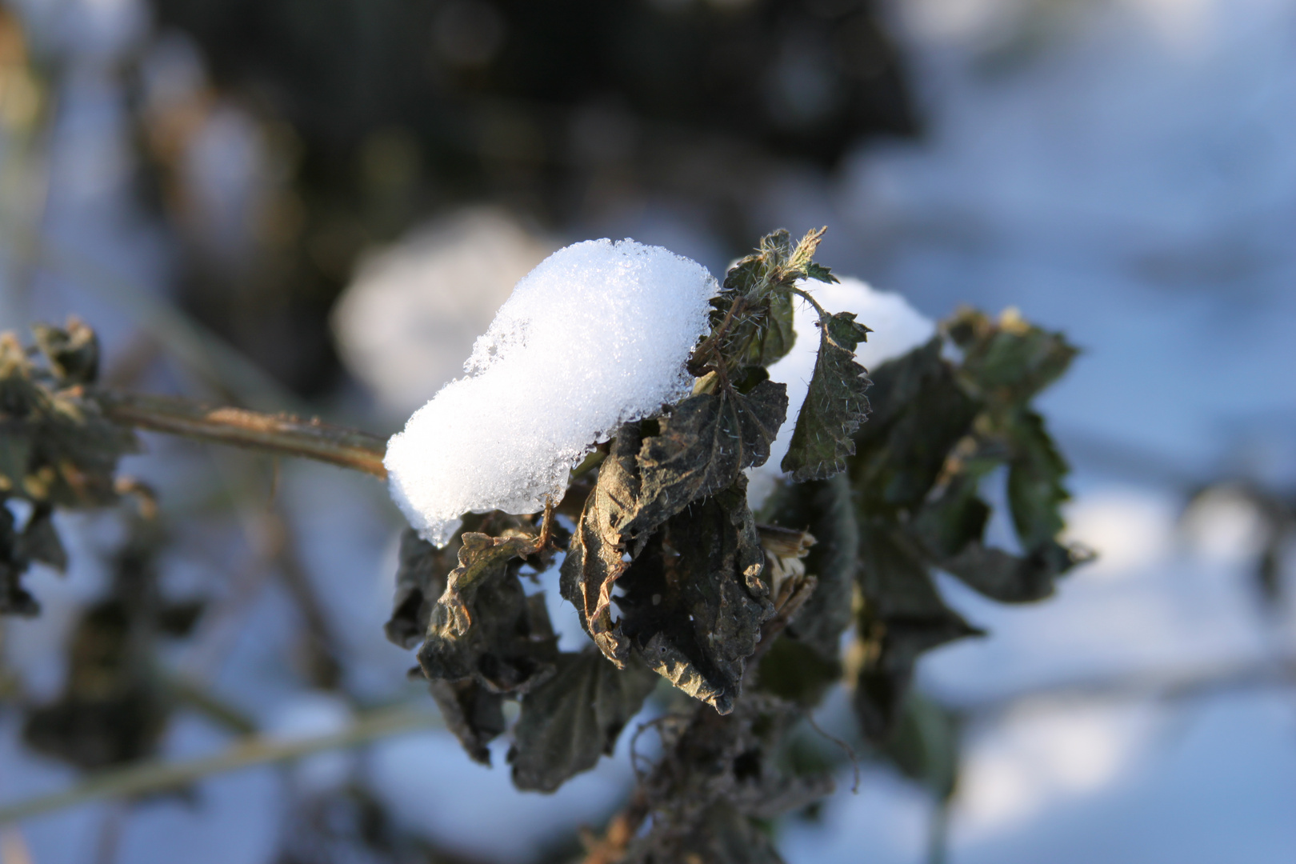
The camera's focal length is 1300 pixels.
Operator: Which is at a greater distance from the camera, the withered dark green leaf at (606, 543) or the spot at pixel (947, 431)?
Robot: The spot at pixel (947, 431).
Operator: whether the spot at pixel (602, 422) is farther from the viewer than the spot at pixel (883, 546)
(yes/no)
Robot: No.
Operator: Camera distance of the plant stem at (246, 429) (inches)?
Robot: 6.3 in.
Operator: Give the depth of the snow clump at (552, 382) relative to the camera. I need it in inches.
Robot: 5.6 in.
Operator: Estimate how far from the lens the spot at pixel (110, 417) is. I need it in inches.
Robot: 6.6 in.
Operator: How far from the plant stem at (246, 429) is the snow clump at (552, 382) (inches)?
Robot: 1.7 in.
